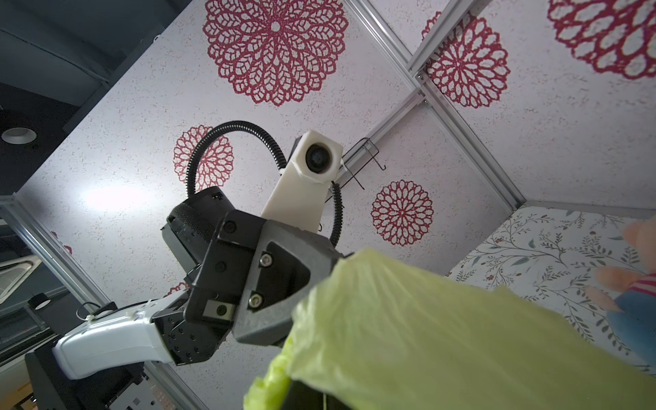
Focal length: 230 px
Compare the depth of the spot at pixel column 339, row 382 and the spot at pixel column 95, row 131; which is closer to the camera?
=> the spot at pixel column 339, row 382
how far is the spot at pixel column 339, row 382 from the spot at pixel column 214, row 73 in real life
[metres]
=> 0.731 m
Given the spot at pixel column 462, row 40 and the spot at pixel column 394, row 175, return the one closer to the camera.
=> the spot at pixel column 462, row 40
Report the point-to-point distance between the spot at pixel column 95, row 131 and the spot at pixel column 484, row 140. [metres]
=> 1.031 m
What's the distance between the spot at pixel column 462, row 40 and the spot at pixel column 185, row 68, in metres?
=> 0.665 m
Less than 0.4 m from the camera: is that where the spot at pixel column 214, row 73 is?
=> no
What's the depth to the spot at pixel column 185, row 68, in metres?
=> 0.617 m
